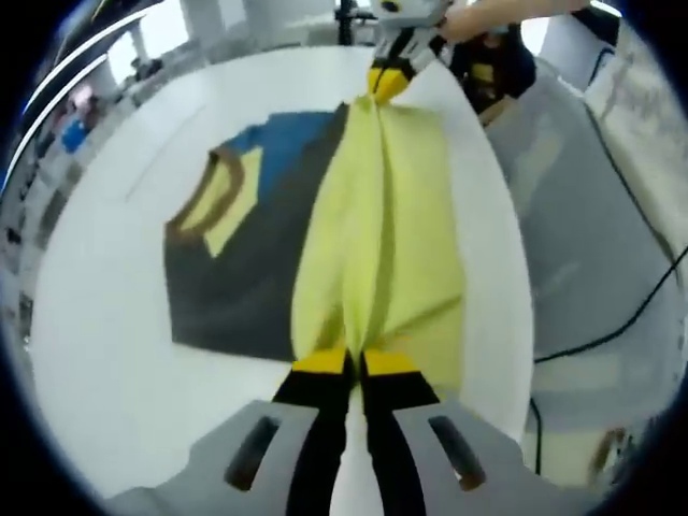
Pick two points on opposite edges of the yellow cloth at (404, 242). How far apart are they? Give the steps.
True span ~ 12.7 cm
Edges: (311, 223), (456, 253)
Span in the image = sqrt((456 - 311)**2 + (253 - 223)**2) = 148 px
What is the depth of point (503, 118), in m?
0.271
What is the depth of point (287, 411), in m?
0.054
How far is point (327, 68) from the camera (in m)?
0.411
